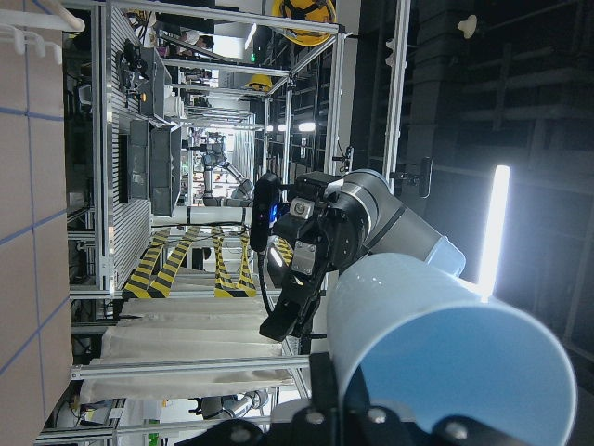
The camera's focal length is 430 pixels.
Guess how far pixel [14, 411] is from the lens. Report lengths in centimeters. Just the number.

85.5

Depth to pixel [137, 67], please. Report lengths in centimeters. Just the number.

200.7

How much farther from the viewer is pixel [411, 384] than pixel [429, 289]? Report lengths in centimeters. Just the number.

5.6

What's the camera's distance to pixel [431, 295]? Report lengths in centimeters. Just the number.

14.0

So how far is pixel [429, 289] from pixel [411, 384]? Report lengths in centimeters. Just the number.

7.7

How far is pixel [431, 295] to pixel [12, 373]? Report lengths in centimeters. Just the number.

97.6

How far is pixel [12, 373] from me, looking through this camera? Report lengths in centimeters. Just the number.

84.8

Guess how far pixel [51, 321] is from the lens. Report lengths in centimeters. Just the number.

103.7

